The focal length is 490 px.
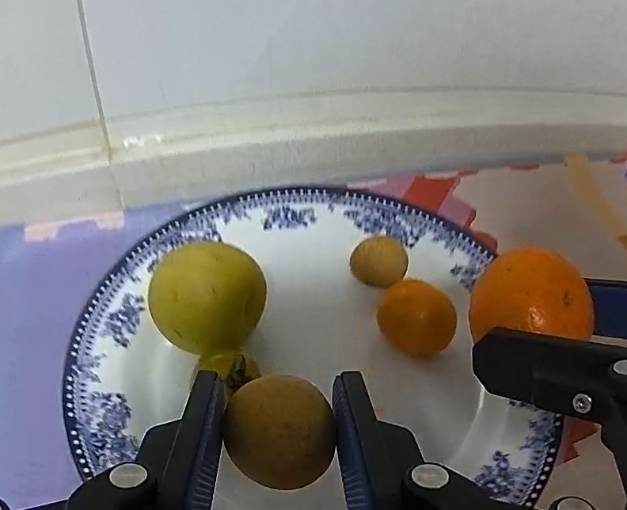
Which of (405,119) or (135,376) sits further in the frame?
(405,119)

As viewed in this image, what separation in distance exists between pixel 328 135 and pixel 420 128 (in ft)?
0.193

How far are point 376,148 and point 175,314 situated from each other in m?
0.163

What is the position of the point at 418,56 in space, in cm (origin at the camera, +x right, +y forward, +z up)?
(6.3, 26.6, 11.7)

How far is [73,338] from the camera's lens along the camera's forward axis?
0.641ft

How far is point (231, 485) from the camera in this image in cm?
16.3

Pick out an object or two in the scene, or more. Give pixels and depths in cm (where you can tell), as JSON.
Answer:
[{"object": "brown fruit", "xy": [277, 431], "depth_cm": 9.8}, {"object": "plate", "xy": [126, 420], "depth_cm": 17.4}, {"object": "small green fruit", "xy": [230, 367]}]

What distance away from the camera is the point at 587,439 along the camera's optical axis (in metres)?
0.182

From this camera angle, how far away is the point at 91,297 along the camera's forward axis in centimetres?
21.2

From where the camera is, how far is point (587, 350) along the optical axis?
0.320 ft

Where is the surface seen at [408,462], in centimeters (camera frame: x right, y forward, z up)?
(1.8, 8.3, -3.8)

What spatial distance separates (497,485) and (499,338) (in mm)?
80

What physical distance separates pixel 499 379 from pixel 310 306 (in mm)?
124

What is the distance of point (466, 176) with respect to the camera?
0.304 m

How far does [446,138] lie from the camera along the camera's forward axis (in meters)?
0.293

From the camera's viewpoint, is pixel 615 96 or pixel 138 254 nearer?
pixel 138 254

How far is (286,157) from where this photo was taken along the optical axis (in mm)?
274

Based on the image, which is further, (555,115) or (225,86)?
(555,115)
